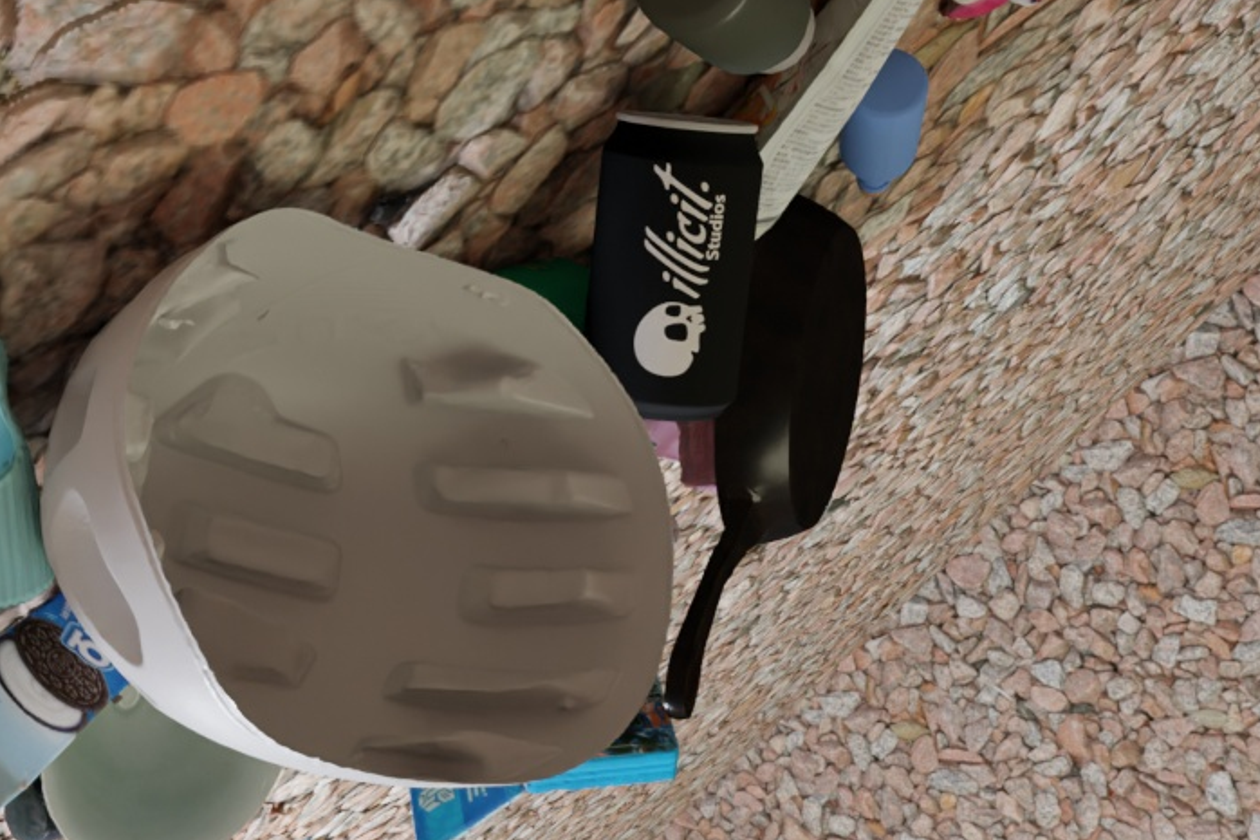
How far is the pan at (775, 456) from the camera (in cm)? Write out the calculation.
Opposite edges: (808, 197), (689, 714)
Actual size ≈ 32.7 cm
Size in pixels = √((808 - 689)² + (714 - 197)²) = 531 px
Focal length ≈ 1660 px
Distance = focal length × actual size / size in pixels = 1660 × 32.7 / 531 = 102.2 cm
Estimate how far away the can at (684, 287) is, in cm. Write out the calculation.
Opposite edges: (682, 115), (651, 420)
Actual size ≈ 15.3 cm
Size in pixels = √((682 - 651)² + (420 - 115)²) = 307 px
Distance = focal length × actual size / size in pixels = 1660 × 15.3 / 307 = 82.7 cm
